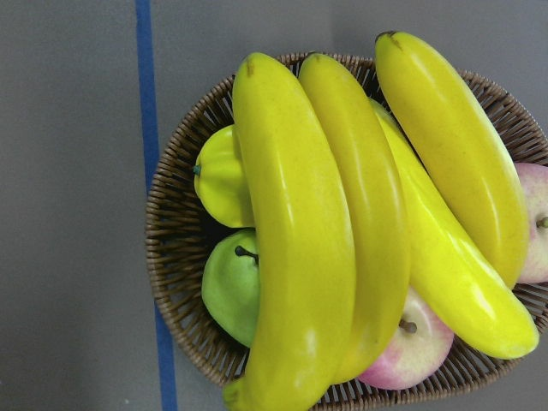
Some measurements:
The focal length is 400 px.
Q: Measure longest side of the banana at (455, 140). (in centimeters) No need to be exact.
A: around 15 centimeters
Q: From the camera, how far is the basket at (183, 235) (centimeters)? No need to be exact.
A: around 25 centimeters
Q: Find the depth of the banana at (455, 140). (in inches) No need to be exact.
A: around 8 inches
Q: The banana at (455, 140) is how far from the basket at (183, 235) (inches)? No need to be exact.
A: around 7 inches
